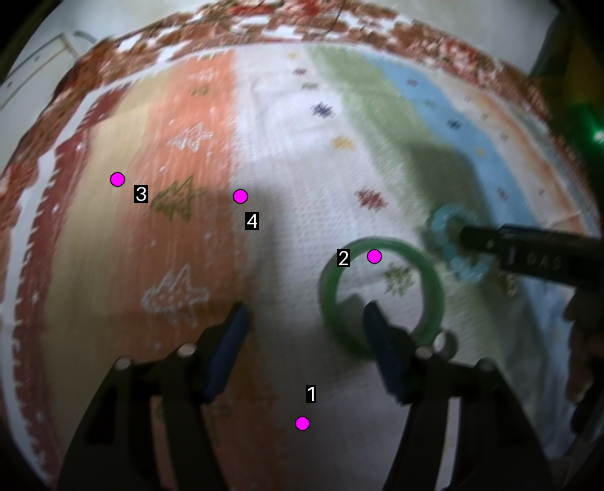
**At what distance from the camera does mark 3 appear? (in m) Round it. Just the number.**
0.14

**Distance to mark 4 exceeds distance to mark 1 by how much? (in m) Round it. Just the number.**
0.05

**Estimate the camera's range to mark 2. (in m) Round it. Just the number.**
0.14

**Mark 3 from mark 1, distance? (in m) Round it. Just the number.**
0.22

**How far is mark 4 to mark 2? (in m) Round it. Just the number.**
0.09

